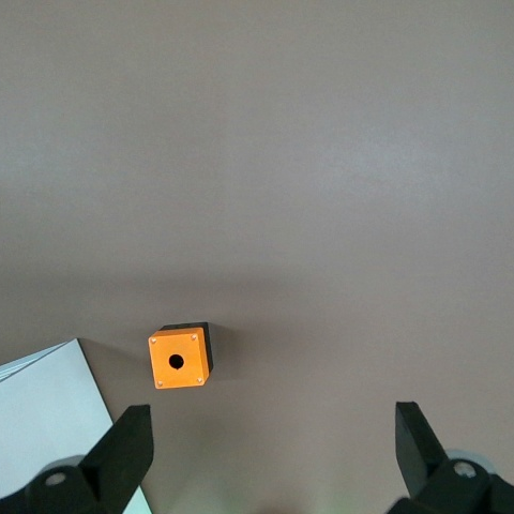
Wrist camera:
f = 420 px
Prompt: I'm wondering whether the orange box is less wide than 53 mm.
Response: Nope

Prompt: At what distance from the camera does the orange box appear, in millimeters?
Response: 583 mm

